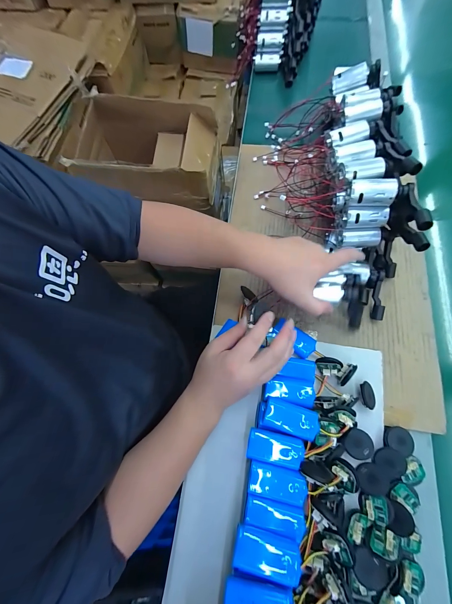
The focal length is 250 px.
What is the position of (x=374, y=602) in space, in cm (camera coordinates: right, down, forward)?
(17.6, 35.7, 29.6)

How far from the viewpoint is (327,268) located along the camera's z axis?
1.050ft

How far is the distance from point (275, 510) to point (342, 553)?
0.260 feet

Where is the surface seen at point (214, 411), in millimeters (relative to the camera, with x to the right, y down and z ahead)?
(-14, 141, 321)

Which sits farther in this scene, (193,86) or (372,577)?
(193,86)

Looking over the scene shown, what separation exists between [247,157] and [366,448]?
1.892 feet

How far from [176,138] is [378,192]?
1.921ft

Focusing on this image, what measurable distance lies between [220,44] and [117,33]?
38.0 centimetres

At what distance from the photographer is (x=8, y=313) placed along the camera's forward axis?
20.0 centimetres

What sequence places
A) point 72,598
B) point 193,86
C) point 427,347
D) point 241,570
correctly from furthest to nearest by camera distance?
point 193,86 → point 427,347 → point 241,570 → point 72,598

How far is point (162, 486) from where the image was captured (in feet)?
0.992

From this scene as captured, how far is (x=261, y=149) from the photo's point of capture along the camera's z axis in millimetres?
550

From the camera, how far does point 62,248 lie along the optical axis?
26.5 centimetres

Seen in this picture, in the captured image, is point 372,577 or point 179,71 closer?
point 372,577

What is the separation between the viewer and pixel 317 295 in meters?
0.353

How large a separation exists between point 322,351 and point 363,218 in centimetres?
21.3

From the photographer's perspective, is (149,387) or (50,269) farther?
(149,387)

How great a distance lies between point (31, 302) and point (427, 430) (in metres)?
0.511

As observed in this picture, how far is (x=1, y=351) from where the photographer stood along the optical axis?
7.75 inches

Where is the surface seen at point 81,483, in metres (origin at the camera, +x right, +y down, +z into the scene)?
(-0.143, 0.179, 0.246)

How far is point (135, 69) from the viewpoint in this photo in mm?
976

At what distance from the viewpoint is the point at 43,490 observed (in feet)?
0.696

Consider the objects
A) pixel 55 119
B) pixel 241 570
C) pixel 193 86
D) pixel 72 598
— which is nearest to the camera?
pixel 72 598
